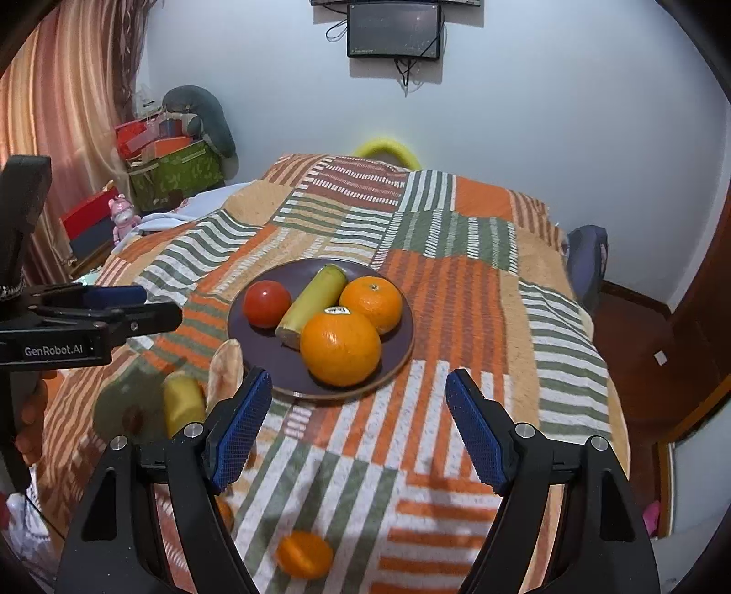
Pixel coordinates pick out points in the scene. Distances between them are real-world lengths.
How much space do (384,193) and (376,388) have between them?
412 mm

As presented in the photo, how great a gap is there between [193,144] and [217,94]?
0.33 meters

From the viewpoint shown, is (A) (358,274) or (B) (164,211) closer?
(A) (358,274)

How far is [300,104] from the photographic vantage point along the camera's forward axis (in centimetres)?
112.7

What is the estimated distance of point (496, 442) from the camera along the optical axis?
6.8 centimetres

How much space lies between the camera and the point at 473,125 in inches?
38.95

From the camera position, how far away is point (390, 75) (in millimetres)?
937

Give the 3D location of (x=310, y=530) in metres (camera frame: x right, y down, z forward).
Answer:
(-0.034, 0.164, 0.153)

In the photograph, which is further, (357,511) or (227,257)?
(227,257)

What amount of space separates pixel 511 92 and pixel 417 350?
1238 millimetres

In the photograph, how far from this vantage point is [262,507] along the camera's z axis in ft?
0.52

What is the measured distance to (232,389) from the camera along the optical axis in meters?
0.20

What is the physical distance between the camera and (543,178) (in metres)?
1.02

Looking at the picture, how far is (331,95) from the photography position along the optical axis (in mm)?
1065

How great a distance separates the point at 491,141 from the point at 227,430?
1362 millimetres

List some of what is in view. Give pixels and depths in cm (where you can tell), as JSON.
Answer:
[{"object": "bed", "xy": [457, 255], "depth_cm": 37.6}, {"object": "curtain", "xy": [68, 114]}, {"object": "neck pillow", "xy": [205, 114], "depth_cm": 111.2}, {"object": "small wall-mounted screen", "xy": [394, 30]}]

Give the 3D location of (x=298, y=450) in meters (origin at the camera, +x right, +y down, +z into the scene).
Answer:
(-0.047, 0.118, 0.201)
